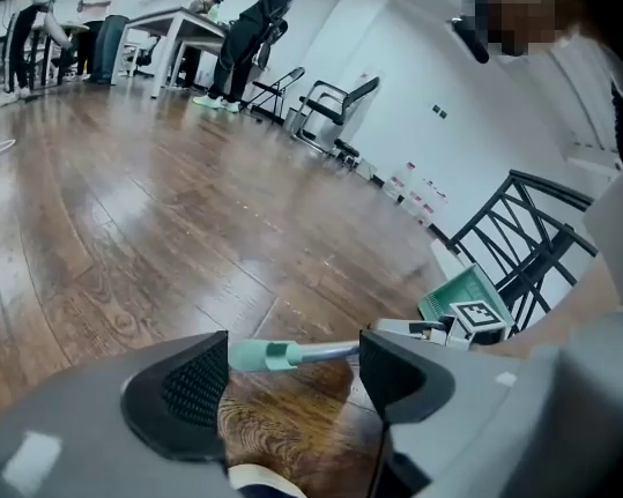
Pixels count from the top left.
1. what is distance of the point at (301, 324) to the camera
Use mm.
It's 288 millimetres away.
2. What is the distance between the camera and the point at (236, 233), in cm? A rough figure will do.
It's about 35 centimetres away.
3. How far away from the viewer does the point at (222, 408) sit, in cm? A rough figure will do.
Looks like 15 centimetres.
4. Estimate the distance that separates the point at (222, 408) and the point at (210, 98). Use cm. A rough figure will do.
About 189 centimetres, straight-line.
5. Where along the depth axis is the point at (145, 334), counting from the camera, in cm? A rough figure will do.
Somewhere near 15 centimetres.
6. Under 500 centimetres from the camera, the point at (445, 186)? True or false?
True
